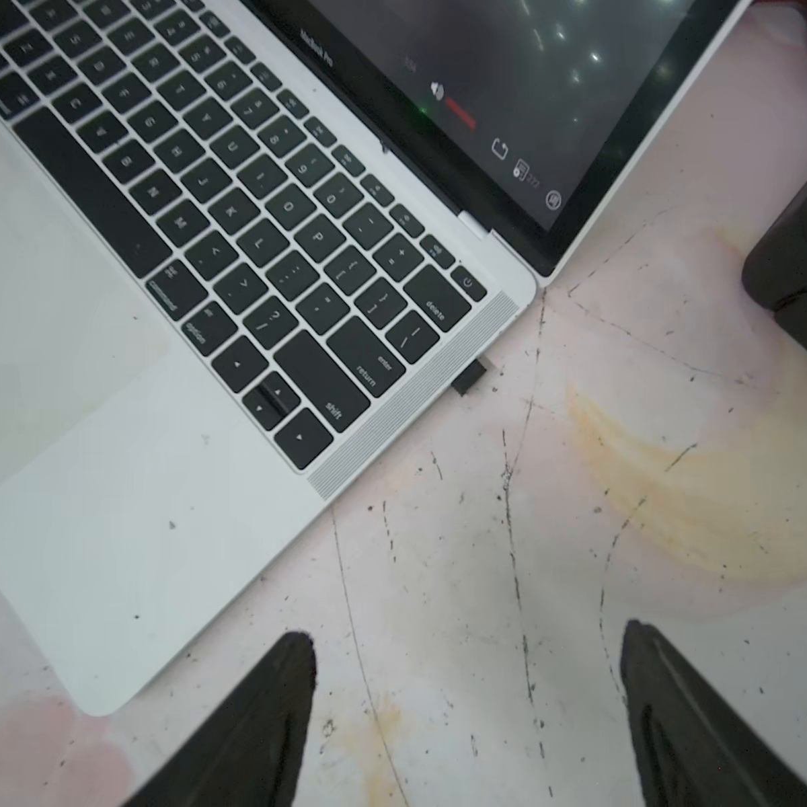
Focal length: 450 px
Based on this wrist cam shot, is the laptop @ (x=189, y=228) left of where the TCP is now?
Yes
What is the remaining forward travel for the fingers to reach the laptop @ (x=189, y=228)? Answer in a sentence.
Ignoring sideways offset, the laptop @ (x=189, y=228) is ahead of the fingertips along the gripper's axis by 134 millimetres.
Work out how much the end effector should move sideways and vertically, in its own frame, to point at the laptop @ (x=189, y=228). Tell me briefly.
You'd move 116 millimetres to the left and 62 millimetres up.
